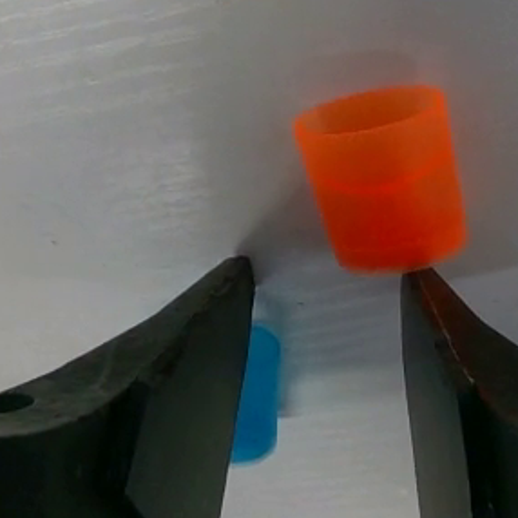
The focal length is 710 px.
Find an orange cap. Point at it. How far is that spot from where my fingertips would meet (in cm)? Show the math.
Where the fingertips would meet: at (322, 276), depth: about 14.9 cm
Orange cap: at (377, 145), depth: about 11.9 cm
Ahead = object depth - fingertip depth = 11.9 - 14.9 = -3.0 cm
Right of the fingertips: about 1.0 cm
Down from the fingertips: about -2.6 cm
Straight-line distance = sqrt(ahead^2 + right^2 + down^2) = sqrt((-3.0)^2 + 1.0^2 + (-2.6)^2) = 4.1 cm
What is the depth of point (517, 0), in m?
0.12
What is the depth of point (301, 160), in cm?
13.5
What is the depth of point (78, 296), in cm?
15.3
